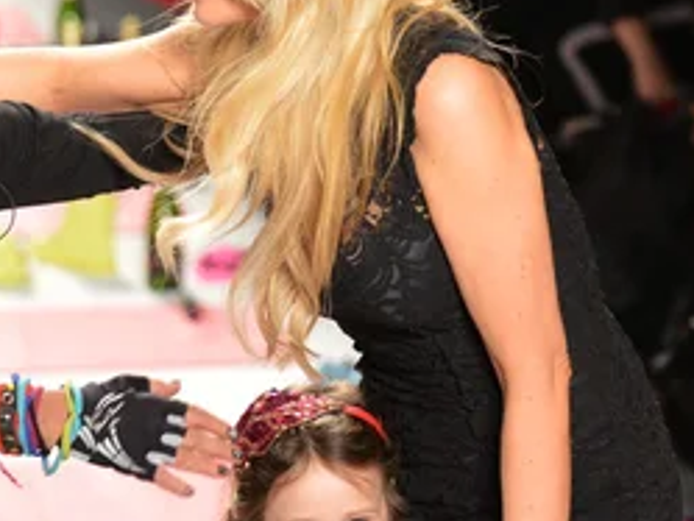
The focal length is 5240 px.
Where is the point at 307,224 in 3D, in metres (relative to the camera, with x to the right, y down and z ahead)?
(-0.04, -0.03, 4.77)

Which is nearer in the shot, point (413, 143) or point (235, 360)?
point (413, 143)

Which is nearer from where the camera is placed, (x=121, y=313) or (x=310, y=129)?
(x=310, y=129)

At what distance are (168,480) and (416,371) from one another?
0.49 m

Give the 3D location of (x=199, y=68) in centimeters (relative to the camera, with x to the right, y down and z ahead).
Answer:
(-15, -20, 535)

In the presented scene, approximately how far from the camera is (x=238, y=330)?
501 cm

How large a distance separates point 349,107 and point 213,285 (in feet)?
24.3

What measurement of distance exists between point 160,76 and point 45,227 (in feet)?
23.9

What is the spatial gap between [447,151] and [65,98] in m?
1.00

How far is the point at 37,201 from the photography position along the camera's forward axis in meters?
5.42

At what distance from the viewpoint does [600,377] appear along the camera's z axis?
16.3ft

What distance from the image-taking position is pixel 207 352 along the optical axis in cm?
1117

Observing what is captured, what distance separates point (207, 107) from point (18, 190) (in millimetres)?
317

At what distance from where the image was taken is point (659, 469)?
5083 mm

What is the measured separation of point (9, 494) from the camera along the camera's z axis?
990 cm

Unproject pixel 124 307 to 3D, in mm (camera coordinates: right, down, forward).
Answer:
(-501, 106, 11779)

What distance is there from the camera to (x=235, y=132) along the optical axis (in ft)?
15.8

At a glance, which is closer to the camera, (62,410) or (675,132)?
(62,410)

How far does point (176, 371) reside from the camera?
430 inches

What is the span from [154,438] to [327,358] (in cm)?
603

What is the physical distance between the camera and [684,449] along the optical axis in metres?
9.57
